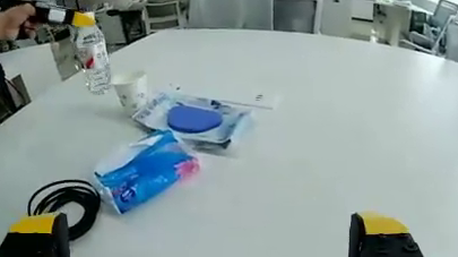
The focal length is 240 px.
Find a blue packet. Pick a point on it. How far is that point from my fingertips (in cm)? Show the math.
Where the fingertips would meet: at (222, 210), depth ≈ 12.8 cm
Blue packet: at (149, 165), depth ≈ 32.9 cm
Forward = object depth − fingertip depth = 32.9 − 12.8 = 20.1 cm
Right of the fingertips ≈ -8.6 cm
Down from the fingertips ≈ 2.0 cm
Total distance = √(forward² + right² + down²) = √(20.1² + (-8.6)² + 2.0²) = 22.0 cm
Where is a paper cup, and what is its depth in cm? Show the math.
Location: (131, 86)
Edge pixels: (118, 95), (147, 90)
Size in pixels = √((147 − 118)² + (95 − 90)²) = 29 px
True size ≈ 6.2 cm
Distance = focal length × true size / size in pixels = 240 × 6.2 / 29 = 51.3 cm
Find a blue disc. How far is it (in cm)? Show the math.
Location: (184, 118)
Edge pixels: (167, 116), (221, 124)
Size in pixels = √((221 − 167)² + (124 − 116)²) = 55 px
True size ≈ 10.7 cm
Distance = focal length × true size / size in pixels = 240 × 10.7 / 55 = 46.7 cm
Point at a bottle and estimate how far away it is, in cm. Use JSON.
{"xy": [88, 39], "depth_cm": 42.0}
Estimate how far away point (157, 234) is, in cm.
26.7
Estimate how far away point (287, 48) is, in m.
0.791
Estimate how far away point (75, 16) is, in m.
0.379
